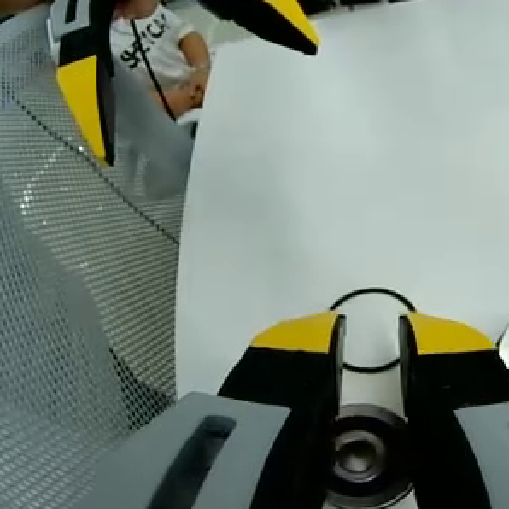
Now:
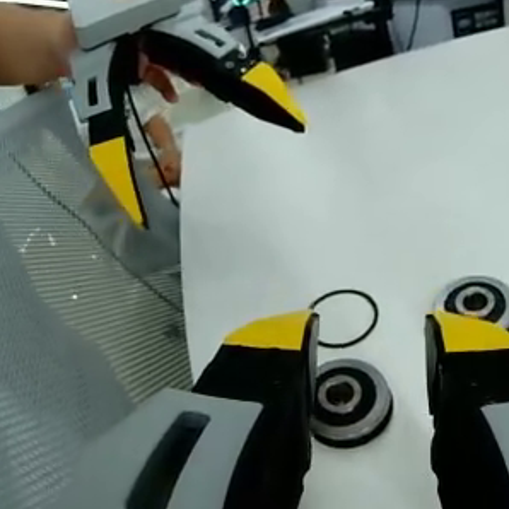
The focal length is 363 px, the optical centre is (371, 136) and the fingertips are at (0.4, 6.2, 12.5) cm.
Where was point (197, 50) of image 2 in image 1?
out of view
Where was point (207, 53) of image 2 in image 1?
out of view
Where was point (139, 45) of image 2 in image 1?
out of view
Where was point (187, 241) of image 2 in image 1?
[194, 176]
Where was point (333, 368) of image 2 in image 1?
[357, 414]
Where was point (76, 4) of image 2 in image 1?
out of view
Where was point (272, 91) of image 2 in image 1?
[283, 7]
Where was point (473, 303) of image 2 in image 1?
out of view
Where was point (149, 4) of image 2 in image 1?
out of view
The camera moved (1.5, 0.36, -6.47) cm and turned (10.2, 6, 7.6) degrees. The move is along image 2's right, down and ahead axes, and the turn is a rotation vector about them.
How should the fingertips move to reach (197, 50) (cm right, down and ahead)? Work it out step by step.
In image 1: out of view, so can't triangulate
Depth ≈ 19.9 cm
Right of the camera ≈ -10.7 cm
Down from the camera ≈ -5.3 cm
Offset = (right, down, depth) - fingertips = (-10.7, -5.3, 19.9) - (0.4, 6.2, 12.5) = (-11.1, -11.5, 7.4) cm
Between the fingers? no
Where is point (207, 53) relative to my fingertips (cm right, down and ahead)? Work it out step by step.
In image 1: out of view, so can't triangulate
Depth ≈ 19.9 cm
Right of the camera ≈ -9.9 cm
Down from the camera ≈ -5.0 cm
Offset = (right, down, depth) - fingertips = (-9.9, -5.0, 19.9) - (0.4, 6.2, 12.5) = (-10.3, -11.2, 7.4) cm
Between the fingers? no
